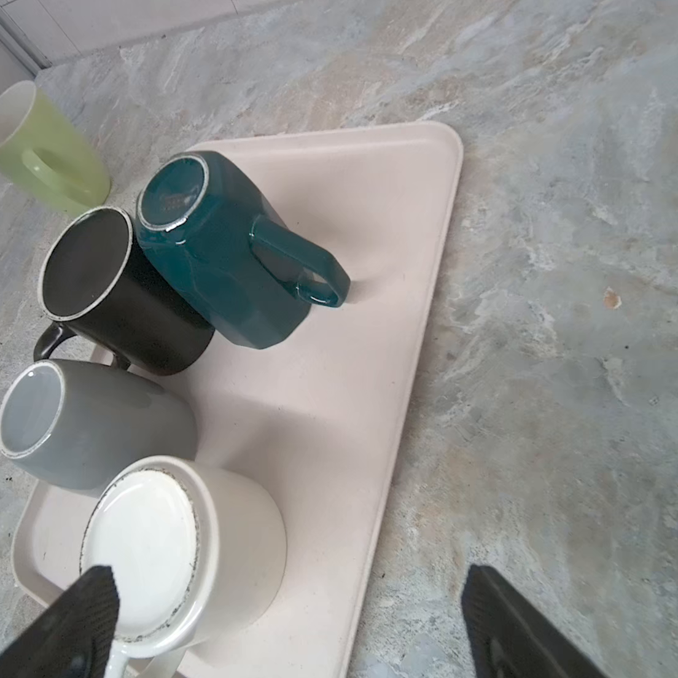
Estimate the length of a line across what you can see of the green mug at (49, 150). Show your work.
Actual size ~ 7.7 cm
Edges: (18, 185), (73, 125)
Size in the image = sqrt((73 - 18)**2 + (185 - 125)**2) = 81 px
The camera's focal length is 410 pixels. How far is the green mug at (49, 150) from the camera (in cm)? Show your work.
Depth = focal length * actual size / size in the image = 410 * 7.7 / 81 = 39.0 cm
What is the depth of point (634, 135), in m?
0.259
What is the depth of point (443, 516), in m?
0.227
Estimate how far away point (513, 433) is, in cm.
22.7
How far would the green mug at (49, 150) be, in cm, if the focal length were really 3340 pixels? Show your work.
Depth = focal length * actual size / size in the image = 3340 * 7.7 / 81 = 317.5 cm
